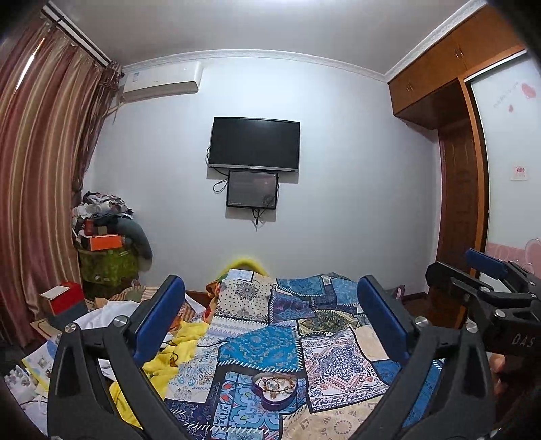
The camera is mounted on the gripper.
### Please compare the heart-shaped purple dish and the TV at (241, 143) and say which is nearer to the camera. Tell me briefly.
The heart-shaped purple dish is in front.

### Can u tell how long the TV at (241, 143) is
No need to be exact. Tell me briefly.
I make the TV at (241, 143) about 729 millimetres.

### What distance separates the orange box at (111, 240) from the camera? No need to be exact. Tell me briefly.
Close to 1201 millimetres.

